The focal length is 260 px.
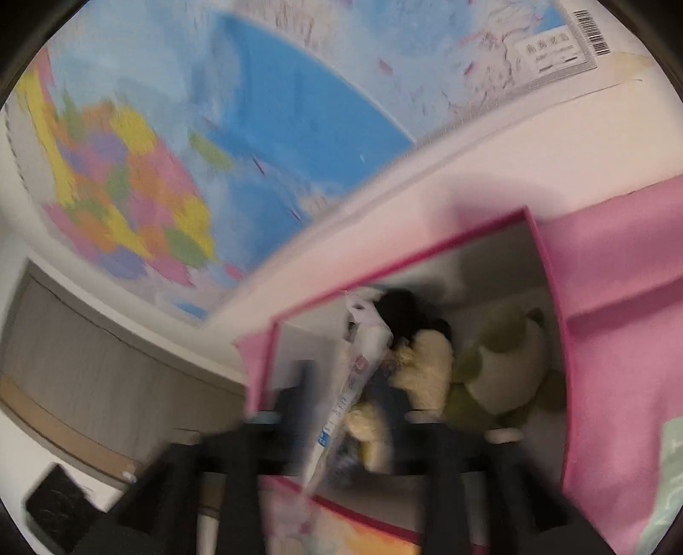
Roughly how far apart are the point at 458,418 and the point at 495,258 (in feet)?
0.34

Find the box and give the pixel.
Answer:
(550, 299)

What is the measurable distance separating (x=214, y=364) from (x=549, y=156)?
1.58 meters

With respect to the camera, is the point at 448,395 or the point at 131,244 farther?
the point at 131,244

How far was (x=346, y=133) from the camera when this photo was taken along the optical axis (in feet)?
0.45

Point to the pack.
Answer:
[345, 410]

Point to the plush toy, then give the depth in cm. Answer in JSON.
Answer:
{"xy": [495, 371], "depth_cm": 13.3}

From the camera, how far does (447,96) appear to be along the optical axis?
100mm

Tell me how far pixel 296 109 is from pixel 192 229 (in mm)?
195

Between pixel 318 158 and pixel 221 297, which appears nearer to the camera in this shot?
pixel 318 158

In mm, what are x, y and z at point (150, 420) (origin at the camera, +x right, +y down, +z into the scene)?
(-1033, 643, 1024)

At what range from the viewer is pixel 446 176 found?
0.480 feet

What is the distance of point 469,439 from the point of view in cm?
6.8

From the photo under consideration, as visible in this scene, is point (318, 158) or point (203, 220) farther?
point (203, 220)

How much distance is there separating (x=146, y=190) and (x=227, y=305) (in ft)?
0.88

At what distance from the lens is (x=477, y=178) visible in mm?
139

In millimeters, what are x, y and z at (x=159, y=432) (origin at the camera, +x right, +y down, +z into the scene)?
(-998, 713, 1033)

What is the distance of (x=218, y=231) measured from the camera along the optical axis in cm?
25.0

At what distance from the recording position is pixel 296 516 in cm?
18.2

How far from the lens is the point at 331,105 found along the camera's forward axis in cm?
12.0
